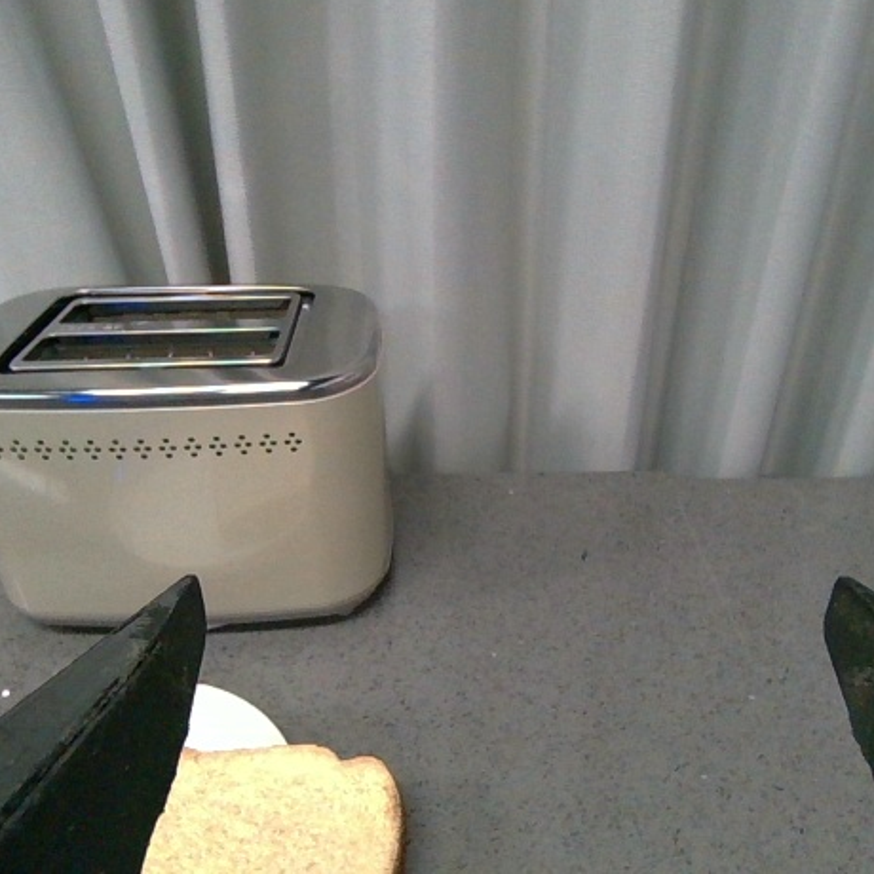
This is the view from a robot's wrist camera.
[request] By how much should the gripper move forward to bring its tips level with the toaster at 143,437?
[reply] about 26.8 cm
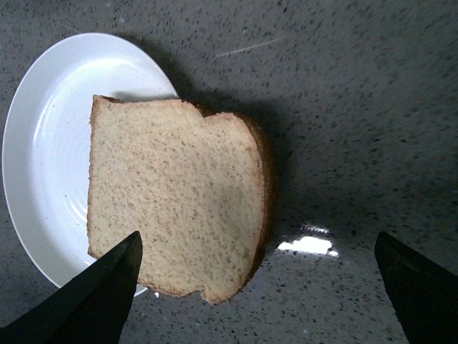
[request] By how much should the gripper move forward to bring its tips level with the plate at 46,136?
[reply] about 14.2 cm
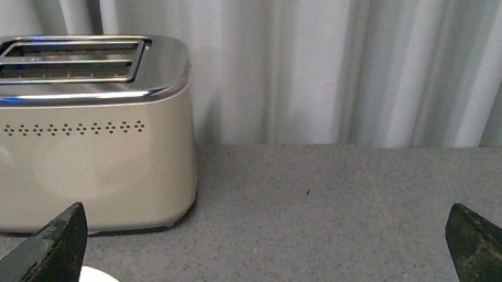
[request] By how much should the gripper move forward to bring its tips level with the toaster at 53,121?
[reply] about 26.7 cm
